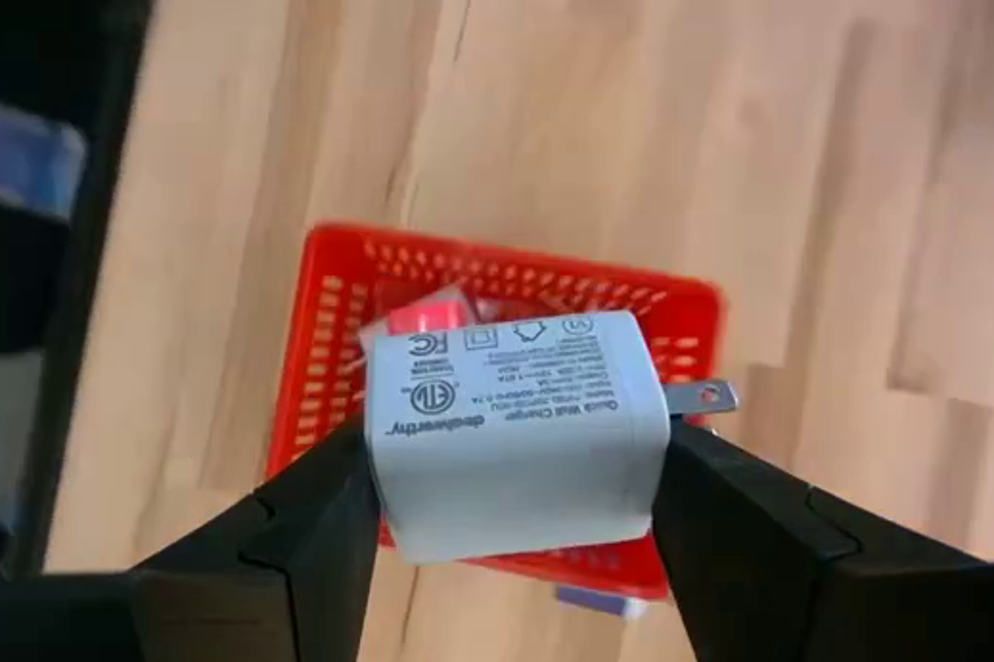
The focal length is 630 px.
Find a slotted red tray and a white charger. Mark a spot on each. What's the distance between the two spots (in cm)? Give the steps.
Slotted red tray: at (372, 266), depth ≈ 27.0 cm
White charger: at (519, 427), depth ≈ 9.1 cm
Offset across the image ≈ 6.5 cm
Depth offset = 27.0 - 9.1 = 17.9 cm
Total distance = sqrt(offset across the image^2 + depth offset^2) = sqrt(6.5^2 + 17.9^2) = 19.0 cm
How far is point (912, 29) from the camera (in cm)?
26.6
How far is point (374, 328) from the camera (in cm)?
26.0
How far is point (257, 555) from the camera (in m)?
0.060
